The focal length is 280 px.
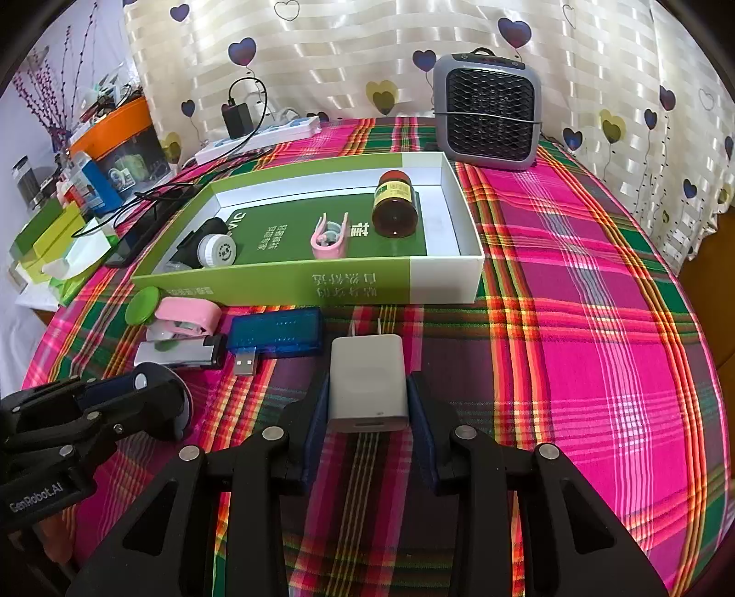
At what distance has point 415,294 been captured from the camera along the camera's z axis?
149 millimetres

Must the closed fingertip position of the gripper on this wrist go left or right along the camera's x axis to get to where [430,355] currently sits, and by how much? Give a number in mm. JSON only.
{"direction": "right", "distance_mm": 31}

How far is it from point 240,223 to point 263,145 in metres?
0.282

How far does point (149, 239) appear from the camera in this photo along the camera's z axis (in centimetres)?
26.6

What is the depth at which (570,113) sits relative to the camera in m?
0.320

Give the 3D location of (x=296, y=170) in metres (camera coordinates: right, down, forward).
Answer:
(-0.064, -0.129, 0.238)

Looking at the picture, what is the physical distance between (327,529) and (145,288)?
0.195 meters

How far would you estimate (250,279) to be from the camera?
0.489 feet

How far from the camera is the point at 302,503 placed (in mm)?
97

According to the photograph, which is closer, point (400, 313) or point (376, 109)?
point (400, 313)

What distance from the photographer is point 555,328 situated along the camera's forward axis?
0.134m

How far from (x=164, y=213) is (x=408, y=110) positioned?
452mm

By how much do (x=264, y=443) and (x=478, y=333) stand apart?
11.5 centimetres

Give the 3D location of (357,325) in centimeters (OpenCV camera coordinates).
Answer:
(-0.4, 0.9, 15.3)

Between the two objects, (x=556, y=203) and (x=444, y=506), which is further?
(x=556, y=203)

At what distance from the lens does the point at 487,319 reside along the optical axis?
0.475 feet

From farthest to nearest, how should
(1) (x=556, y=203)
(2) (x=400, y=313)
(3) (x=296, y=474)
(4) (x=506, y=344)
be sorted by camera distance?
(1) (x=556, y=203) > (2) (x=400, y=313) > (4) (x=506, y=344) > (3) (x=296, y=474)

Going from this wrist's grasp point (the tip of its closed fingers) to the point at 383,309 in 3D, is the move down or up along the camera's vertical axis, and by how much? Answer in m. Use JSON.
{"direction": "up", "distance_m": 0.035}

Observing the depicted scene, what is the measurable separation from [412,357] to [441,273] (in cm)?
4.4

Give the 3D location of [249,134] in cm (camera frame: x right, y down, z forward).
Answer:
(-22.1, -33.0, 43.1)

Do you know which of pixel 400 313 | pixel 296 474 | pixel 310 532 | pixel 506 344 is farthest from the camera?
pixel 400 313

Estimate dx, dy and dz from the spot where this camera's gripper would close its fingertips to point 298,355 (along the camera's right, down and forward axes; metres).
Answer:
(-0.036, -0.012, 0.014)

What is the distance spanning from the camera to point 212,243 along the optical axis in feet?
0.580

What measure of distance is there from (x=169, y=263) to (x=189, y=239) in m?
0.028

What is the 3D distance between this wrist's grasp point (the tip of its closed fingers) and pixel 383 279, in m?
0.053

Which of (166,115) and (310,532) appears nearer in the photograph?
(310,532)

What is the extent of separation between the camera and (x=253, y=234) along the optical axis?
0.222 m
